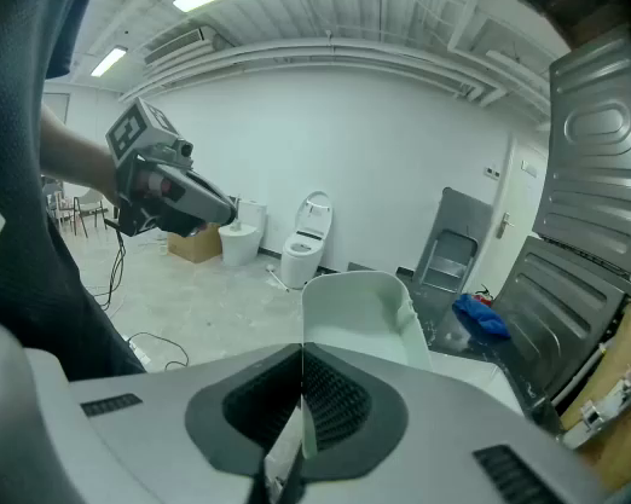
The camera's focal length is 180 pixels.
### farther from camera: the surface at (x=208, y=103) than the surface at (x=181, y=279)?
Yes

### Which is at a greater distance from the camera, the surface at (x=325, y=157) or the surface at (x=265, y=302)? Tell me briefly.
The surface at (x=325, y=157).

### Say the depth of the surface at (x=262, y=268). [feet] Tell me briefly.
7.0 feet, roughly.

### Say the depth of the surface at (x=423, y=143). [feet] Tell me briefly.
Estimated at 5.6 feet.

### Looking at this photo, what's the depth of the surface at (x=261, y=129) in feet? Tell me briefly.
6.5 feet from the camera.

